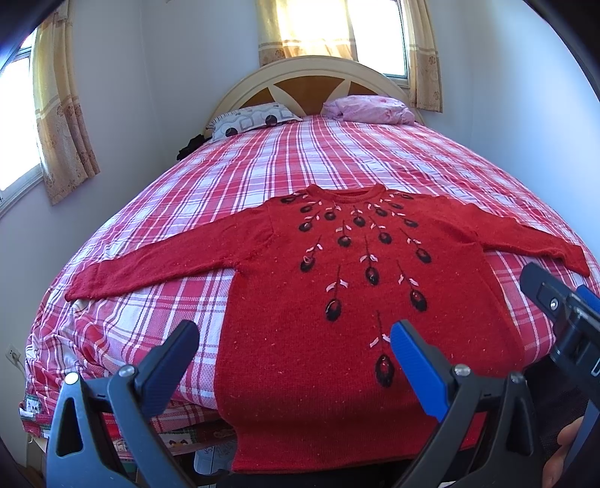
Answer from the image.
(1) whats closer to the camera the surface at x=363, y=395 or the surface at x=212, y=321
Solution: the surface at x=363, y=395
(2) Say the depth of the surface at x=437, y=302. In cm, please.
Solution: 22.8 cm
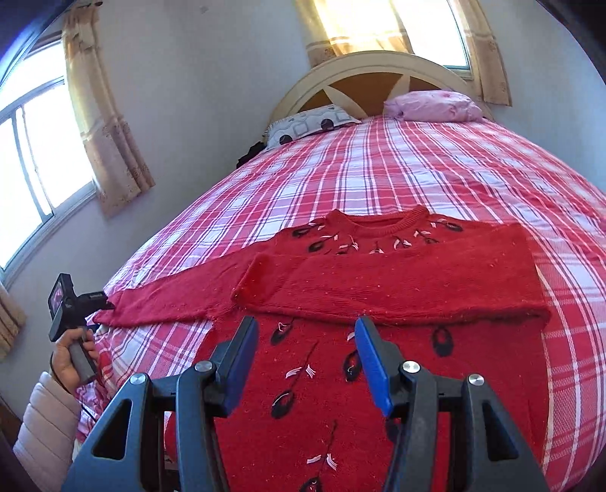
(3) whats closer to the camera the surface at x=275, y=118 or the surface at x=370, y=130
Solution: the surface at x=370, y=130
(4) Say the depth of the surface at x=326, y=202. In cm, please.
Solution: 48.2 cm
